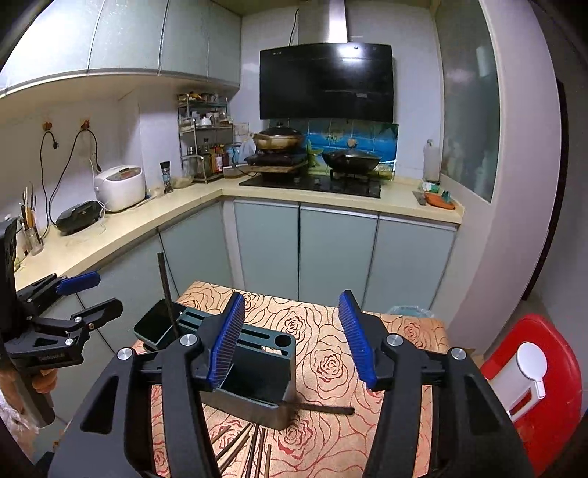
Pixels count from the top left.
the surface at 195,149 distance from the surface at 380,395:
146.9 centimeters.
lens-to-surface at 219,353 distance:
7.6 centimeters.
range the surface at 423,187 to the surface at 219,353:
139.1 centimeters.
